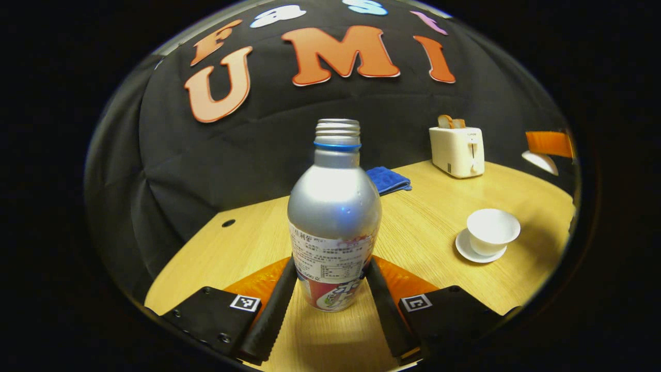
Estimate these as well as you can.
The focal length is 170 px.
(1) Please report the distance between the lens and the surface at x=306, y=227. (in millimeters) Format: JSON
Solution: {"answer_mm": 79}
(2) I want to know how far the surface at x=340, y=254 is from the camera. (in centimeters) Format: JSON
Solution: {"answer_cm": 8.1}
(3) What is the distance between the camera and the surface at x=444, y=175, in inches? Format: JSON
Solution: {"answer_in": 16.4}
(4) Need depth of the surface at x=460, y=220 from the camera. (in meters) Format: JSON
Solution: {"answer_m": 0.216}
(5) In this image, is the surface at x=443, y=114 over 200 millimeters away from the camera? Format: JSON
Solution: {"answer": true}
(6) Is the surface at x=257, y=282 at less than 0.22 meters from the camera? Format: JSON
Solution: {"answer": true}
